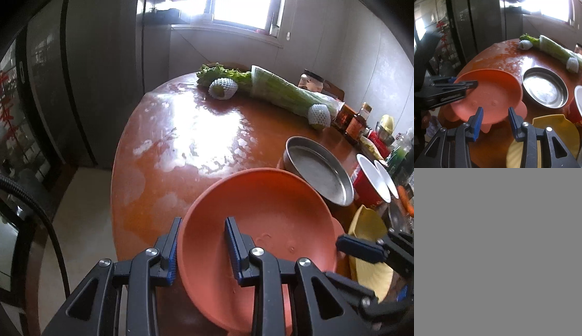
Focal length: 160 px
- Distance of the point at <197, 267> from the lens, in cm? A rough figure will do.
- 9 cm.
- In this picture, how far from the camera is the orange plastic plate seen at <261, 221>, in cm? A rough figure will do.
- 14 cm.
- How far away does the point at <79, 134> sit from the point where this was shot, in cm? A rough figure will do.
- 82 cm.
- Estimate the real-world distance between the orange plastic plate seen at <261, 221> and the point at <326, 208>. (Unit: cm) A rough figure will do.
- 7 cm.
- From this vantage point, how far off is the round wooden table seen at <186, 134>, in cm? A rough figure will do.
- 22 cm.
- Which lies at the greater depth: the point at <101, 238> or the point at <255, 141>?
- The point at <101, 238>.
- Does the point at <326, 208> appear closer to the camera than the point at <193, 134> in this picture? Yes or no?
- Yes.
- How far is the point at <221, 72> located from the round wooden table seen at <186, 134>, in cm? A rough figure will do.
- 23 cm.
